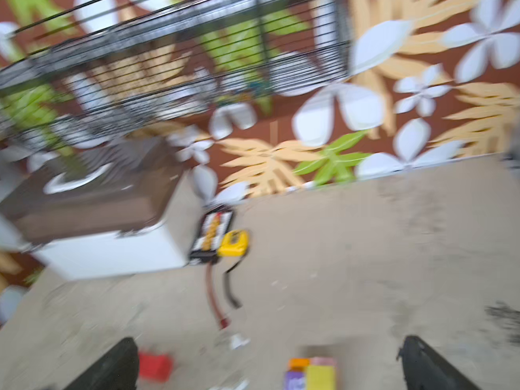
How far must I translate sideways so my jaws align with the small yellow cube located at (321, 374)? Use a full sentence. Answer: To line the gripper up with the small yellow cube located at (321, 374), it needs to move 59 mm to the right.
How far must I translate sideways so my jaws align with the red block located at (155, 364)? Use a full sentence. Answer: To line the gripper up with the red block located at (155, 364), it needs to move 168 mm to the left.
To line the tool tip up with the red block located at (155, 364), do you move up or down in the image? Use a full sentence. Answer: As shown by the wrist cam, the gripper reaches the red block located at (155, 364) in aim by moving down.
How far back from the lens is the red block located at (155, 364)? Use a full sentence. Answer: The red block located at (155, 364) is at a depth of 404 mm.
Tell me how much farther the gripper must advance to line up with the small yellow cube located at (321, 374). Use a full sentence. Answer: Along the gripper's pointing direction, the small yellow cube located at (321, 374) lies ahead of the fingertips by 114 mm.
